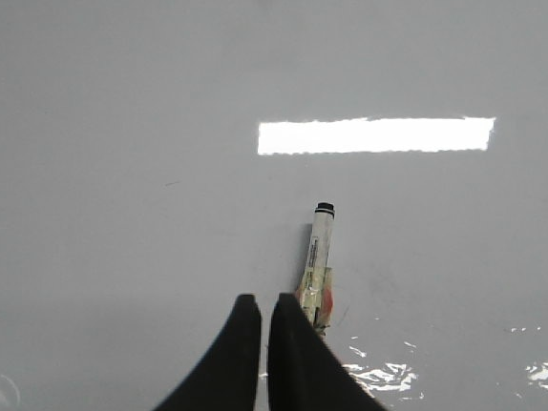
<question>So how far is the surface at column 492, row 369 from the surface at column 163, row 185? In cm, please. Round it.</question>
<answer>29 centimetres.</answer>
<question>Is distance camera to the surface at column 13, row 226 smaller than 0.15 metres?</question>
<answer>Nope.</answer>
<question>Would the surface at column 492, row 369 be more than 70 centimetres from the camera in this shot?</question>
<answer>Nope.</answer>
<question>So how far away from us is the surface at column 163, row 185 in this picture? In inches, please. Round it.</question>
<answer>15 inches.</answer>
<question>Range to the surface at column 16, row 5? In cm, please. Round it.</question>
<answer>40 centimetres.</answer>
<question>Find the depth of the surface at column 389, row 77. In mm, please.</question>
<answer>417 millimetres.</answer>
